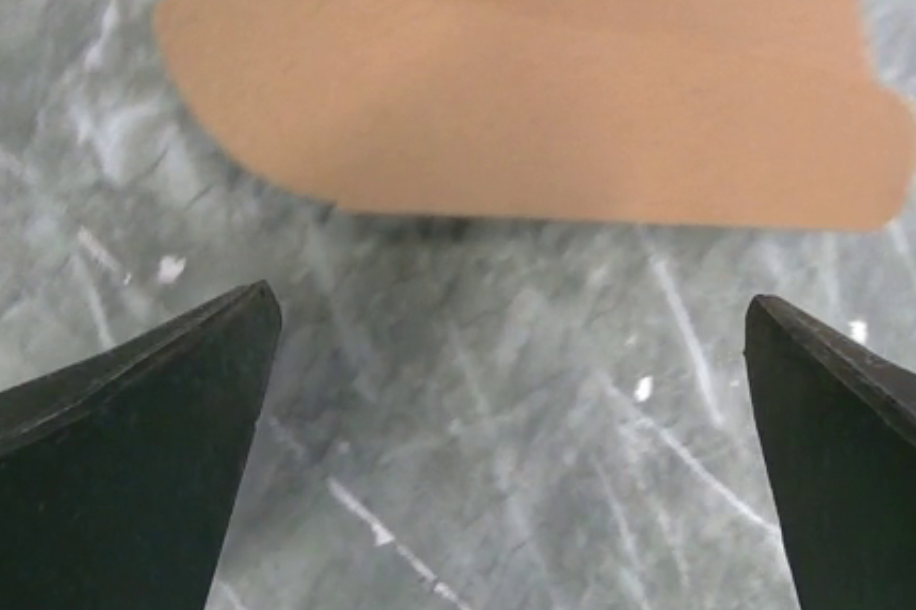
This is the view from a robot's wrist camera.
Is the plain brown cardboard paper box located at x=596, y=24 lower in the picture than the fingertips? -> No
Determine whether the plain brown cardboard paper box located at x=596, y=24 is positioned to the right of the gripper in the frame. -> Yes
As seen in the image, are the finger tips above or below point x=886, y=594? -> Above
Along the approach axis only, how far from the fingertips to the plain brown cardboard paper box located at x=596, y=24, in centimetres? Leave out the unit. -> 9.9
